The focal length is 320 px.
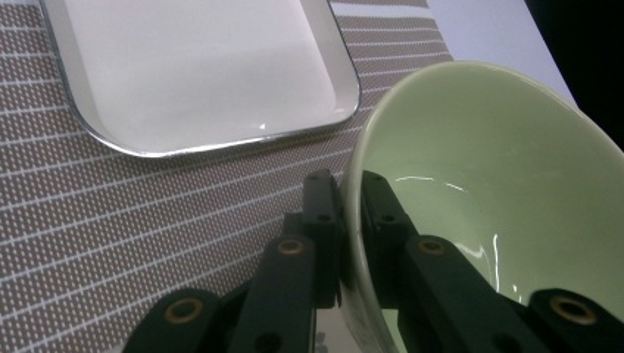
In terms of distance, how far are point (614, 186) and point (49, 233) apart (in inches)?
8.13

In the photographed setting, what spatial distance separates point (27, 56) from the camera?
0.134m

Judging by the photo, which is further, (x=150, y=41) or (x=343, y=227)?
(x=150, y=41)

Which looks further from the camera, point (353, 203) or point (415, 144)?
point (415, 144)

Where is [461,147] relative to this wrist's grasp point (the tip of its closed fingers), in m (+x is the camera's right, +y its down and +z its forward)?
(0.058, -0.020, 0.030)

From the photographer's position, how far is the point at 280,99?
190mm

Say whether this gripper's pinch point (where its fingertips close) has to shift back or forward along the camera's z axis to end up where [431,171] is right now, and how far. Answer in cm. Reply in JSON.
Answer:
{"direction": "forward", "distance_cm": 4.3}

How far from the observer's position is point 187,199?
150 mm

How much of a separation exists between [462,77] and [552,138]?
0.043 metres

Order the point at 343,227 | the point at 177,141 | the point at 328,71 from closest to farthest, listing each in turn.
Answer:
the point at 343,227, the point at 177,141, the point at 328,71

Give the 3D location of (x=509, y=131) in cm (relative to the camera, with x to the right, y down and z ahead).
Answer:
(8.0, -1.8, 12.9)

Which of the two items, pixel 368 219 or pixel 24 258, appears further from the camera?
pixel 24 258

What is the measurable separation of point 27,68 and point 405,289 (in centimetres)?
16.9

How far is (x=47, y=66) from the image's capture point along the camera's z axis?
0.136m

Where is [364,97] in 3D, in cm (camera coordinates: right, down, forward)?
(3.7, -5.6, 22.6)

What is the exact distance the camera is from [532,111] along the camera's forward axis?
0.393ft

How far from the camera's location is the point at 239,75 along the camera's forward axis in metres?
0.180

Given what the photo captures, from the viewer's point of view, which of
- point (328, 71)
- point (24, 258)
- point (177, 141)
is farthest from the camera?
point (328, 71)

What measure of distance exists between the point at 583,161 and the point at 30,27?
230mm

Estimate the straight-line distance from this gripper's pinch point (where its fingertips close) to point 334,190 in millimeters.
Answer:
21

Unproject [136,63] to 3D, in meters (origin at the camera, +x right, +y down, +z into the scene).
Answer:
(-0.085, -0.054, 0.153)

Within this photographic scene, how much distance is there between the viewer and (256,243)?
0.160 metres

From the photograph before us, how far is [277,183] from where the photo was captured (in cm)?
17.4

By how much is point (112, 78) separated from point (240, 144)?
6.5 centimetres

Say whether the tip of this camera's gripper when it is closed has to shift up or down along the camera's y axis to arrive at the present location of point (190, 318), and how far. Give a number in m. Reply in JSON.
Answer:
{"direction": "down", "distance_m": 0.017}

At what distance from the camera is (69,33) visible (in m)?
0.144
